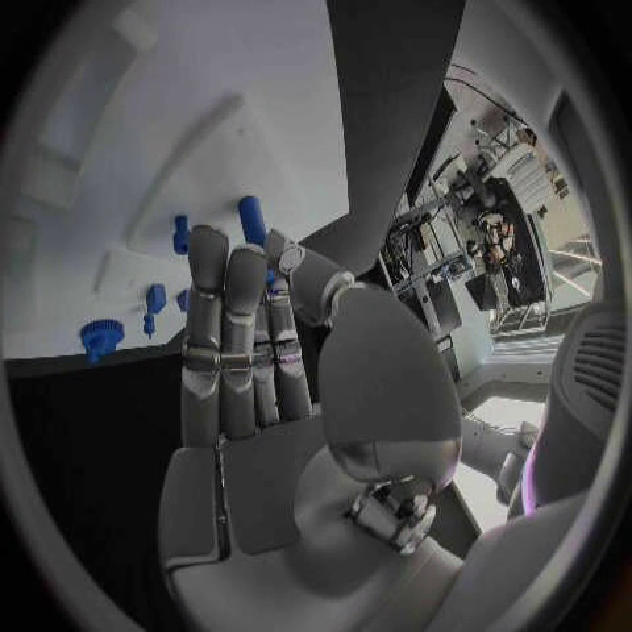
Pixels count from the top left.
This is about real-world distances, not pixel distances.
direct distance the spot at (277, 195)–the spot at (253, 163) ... 0.04 meters
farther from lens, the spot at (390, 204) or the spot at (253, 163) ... the spot at (390, 204)
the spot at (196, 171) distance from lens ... 0.08 meters
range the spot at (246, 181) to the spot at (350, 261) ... 0.35 meters
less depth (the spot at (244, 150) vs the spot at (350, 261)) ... the spot at (244, 150)
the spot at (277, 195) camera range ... 0.13 meters
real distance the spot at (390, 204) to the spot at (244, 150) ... 0.23 meters
